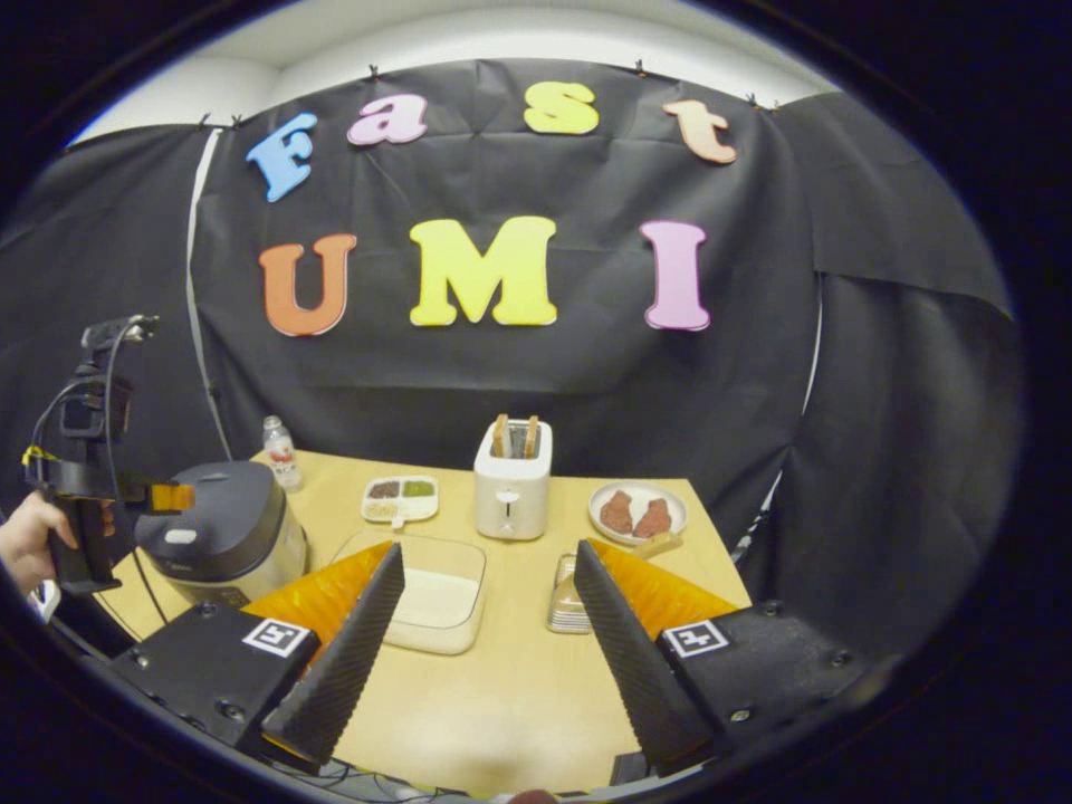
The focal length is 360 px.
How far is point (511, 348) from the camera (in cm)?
89.3
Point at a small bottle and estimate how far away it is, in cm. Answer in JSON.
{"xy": [279, 449], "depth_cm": 69.3}
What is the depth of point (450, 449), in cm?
99.0
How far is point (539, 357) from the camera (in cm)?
88.6
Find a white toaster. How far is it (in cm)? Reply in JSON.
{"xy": [514, 481], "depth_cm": 57.5}
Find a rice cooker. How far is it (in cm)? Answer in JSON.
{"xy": [219, 542], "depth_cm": 31.1}
